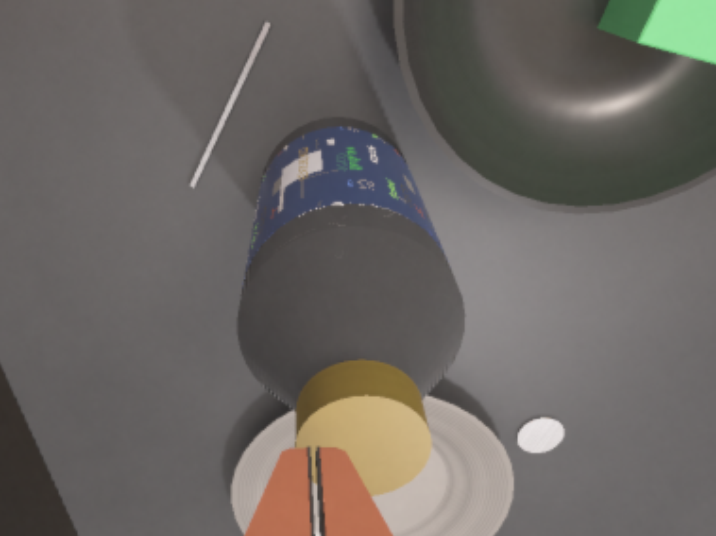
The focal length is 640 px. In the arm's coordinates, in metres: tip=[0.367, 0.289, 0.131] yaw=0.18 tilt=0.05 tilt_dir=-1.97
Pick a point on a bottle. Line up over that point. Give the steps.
Bottle: at (350, 299)
Where the gripper would land: (311, 334)
Error right in the image ≈ 0.009 m
Error up in the image ≈ 0.007 m
Image right, in the arm's axes = (cos(yaw), sin(yaw)) = (cos(0.18), sin(0.18)) = (0.984, 0.179)
Image up, in the arm's axes = (-sin(yaw), cos(yaw)) = (-0.179, 0.984)
Move = error right * image right + error up * image up = 0.009 * (0.984, 0.179) + 0.007 * (-0.179, 0.984) = (0.008, 0.008) m
Goal = tip + move = (0.367, 0.289) + (0.008, 0.008) = (0.375, 0.297) m
Length of the move = sqrt(0.008^2 + 0.008^2) = 0.011 m
Lined up before moving (within 0.02 m)? 0.011 < 0.02, so yes
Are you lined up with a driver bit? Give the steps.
Driver bit: at (231, 102)
Where the gripper would land: (311, 334)
Error right in the image ≈ -0.030 m
Error up in the image ≈ 0.024 m
Image right, in the arm's axes = (cos(yaw), sin(yaw)) = (cos(0.18), sin(0.18)) = (0.984, 0.179)
Image up, in the arm's axes = (-sin(yaw), cos(yaw)) = (-0.179, 0.984)
Move = error right * image right + error up * image up = -0.030 * (0.984, 0.179) + 0.024 * (-0.179, 0.984) = (-0.034, 0.018) m
Goal = tip + move = (0.367, 0.289) + (-0.034, 0.018) = (0.333, 0.307) m
Length of the move = sqrt((-0.034)^2 + 0.018^2) = 0.038 m
Lined up (within 0.02 m)? 0.038 >= 0.02, so no
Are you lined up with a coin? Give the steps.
Coin: at (539, 435)
Where the gripper would land: (311, 334)
Error right in the image ≈ 0.126 m
Error up in the image ≈ -0.147 m
Image right, in the arm's axes = (cos(yaw), sin(yaw)) = (cos(0.18), sin(0.18)) = (0.984, 0.179)
Image up, in the arm's axes = (-sin(yaw), cos(yaw)) = (-0.179, 0.984)
Move = error right * image right + error up * image up = 0.126 * (0.984, 0.179) + (-0.147) * (-0.179, 0.984) = (0.150, -0.122) m
Goal = tip + move = (0.367, 0.289) + (0.150, -0.122) = (0.517, 0.167) m
Length of the move = sqrt(0.150^2 + (-0.122)^2) = 0.193 m
Lined up (within 0.02 m)? 0.193 >= 0.02, so no
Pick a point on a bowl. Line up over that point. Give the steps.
Bowl: at (586, 89)
Where the gripper would land: (311, 334)
Error right in the image ≈ 0.106 m
Error up in the image ≈ 0.030 m
Image right, in the arm's axes = (cos(yaw), sin(yaw)) = (cos(0.18), sin(0.18)) = (0.984, 0.179)
Image up, in the arm's axes = (-sin(yaw), cos(yaw)) = (-0.179, 0.984)
Move = error right * image right + error up * image up = 0.106 * (0.984, 0.179) + 0.030 * (-0.179, 0.984) = (0.099, 0.048) m
Goal = tip + move = (0.367, 0.289) + (0.099, 0.048) = (0.466, 0.337) m
Length of the move = sqrt(0.099^2 + 0.048^2) = 0.110 m
Lined up before moving (within 0.02 m)? 0.110 >= 0.02, so no
